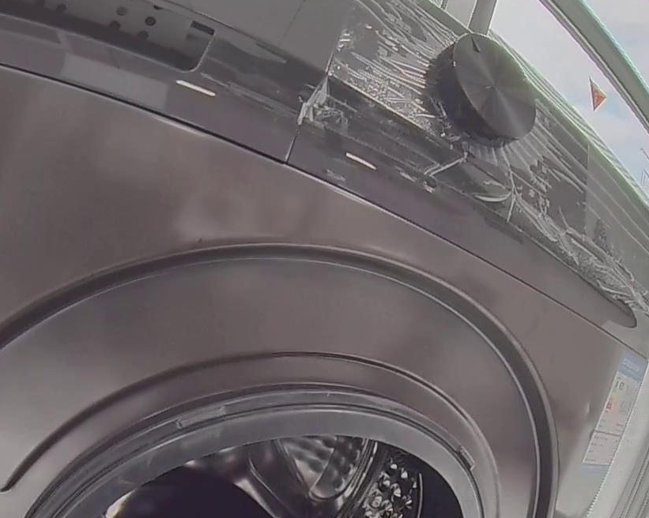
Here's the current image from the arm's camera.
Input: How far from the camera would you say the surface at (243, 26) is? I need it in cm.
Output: Looks like 15.3 centimeters.
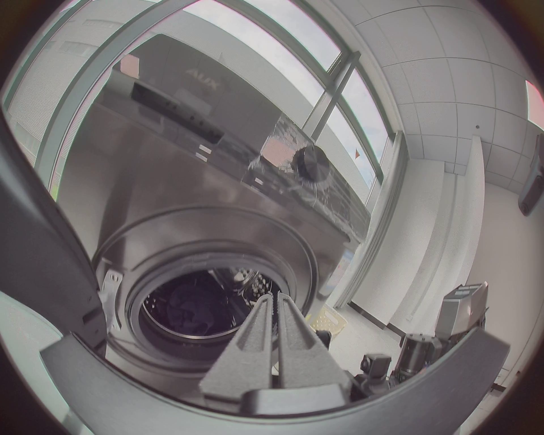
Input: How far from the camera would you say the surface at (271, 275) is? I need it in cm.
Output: Looks like 24.5 centimeters.
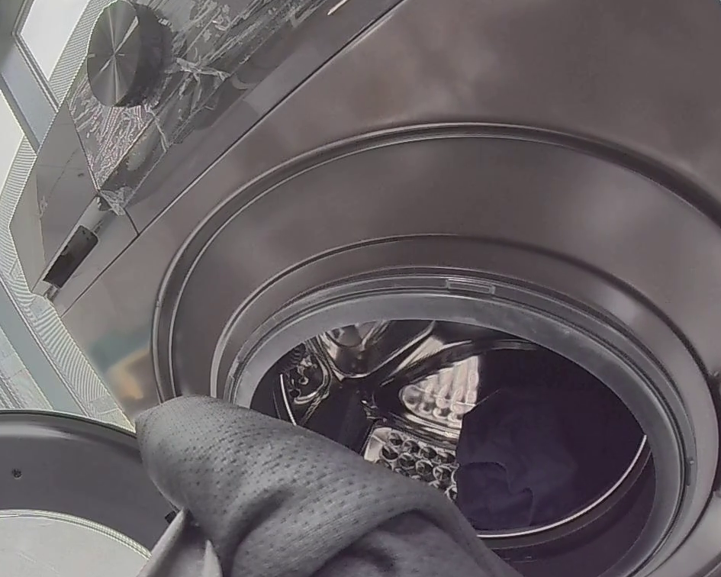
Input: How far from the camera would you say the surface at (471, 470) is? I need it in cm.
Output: Looks like 44.8 centimeters.
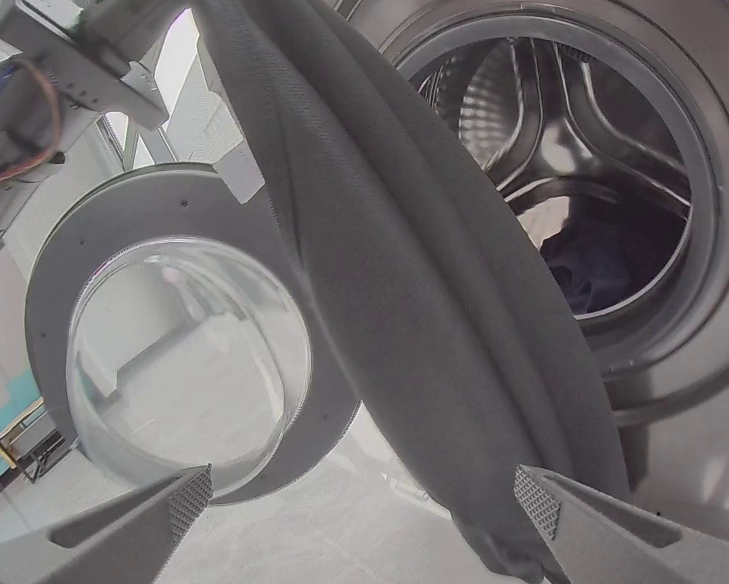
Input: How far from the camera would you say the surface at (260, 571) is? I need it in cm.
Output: Looks like 51.9 centimeters.
